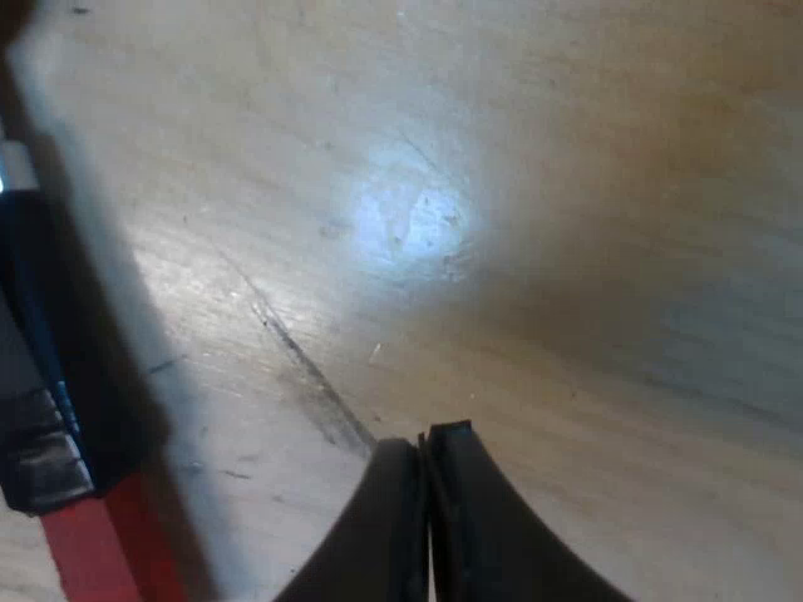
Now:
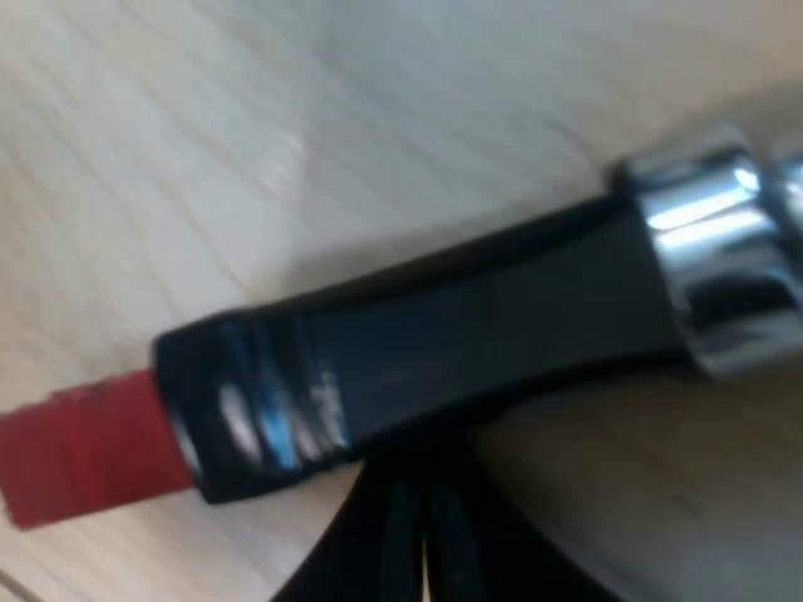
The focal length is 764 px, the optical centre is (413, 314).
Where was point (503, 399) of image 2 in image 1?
out of view
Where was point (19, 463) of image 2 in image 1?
out of view
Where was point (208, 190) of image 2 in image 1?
out of view
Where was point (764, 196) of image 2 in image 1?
out of view
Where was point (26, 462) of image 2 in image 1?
out of view
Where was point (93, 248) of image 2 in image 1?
out of view
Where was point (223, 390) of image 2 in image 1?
out of view
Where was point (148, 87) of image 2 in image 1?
out of view
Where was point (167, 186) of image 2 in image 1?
out of view
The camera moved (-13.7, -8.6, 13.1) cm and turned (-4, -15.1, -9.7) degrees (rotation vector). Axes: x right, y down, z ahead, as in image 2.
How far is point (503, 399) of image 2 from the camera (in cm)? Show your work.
Same point in image 1: out of view, so can't triangulate
Depth ≈ 9.2 cm
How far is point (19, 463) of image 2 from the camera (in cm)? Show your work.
Same point in image 1: out of view, so can't triangulate
Depth ≈ 10.8 cm
